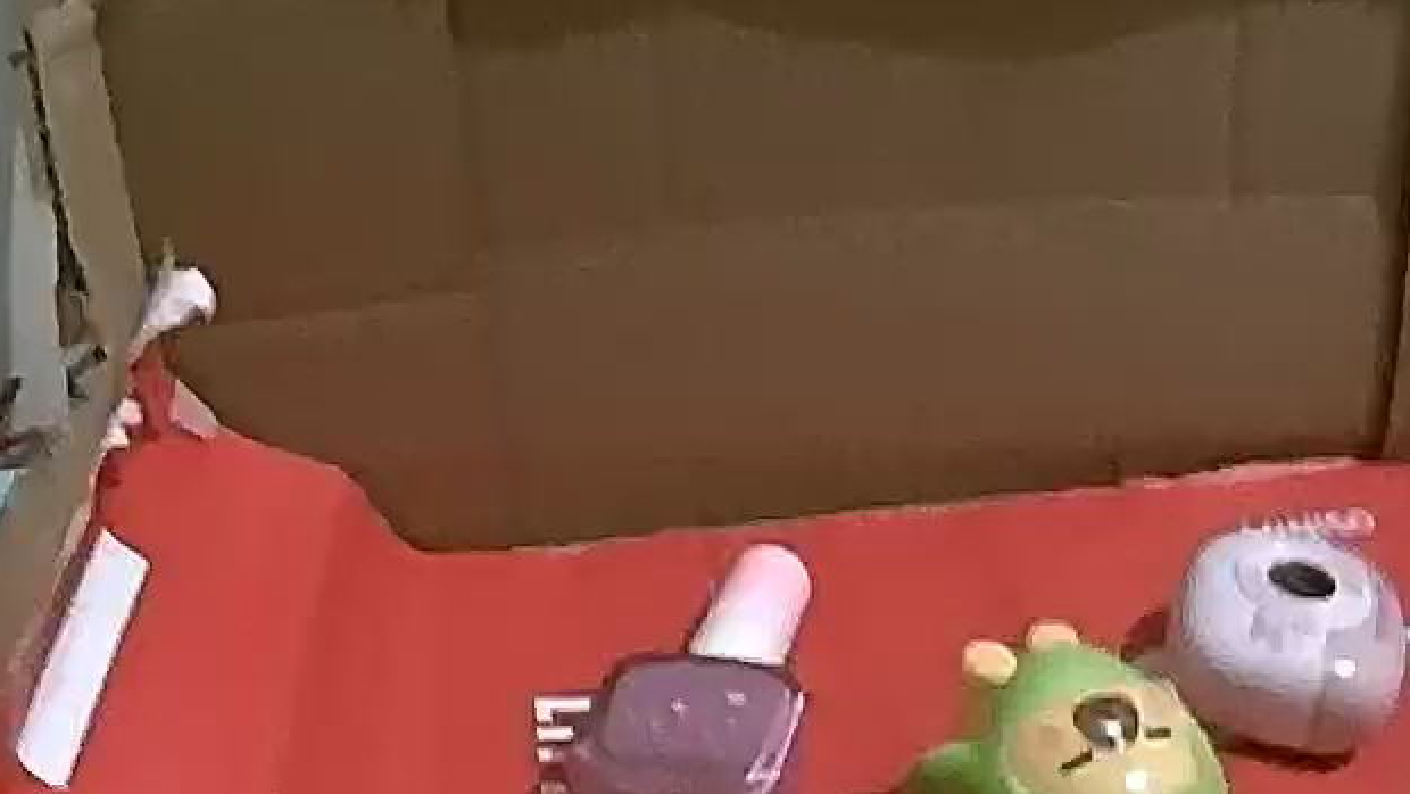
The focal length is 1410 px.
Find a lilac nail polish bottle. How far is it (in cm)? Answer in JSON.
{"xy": [683, 751], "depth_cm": 21.7}
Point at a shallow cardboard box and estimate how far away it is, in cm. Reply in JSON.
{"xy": [785, 196], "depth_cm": 27.3}
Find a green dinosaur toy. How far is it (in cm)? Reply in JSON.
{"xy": [1076, 792], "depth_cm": 18.2}
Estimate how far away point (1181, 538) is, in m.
0.29
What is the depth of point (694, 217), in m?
0.27
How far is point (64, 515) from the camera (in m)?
0.21
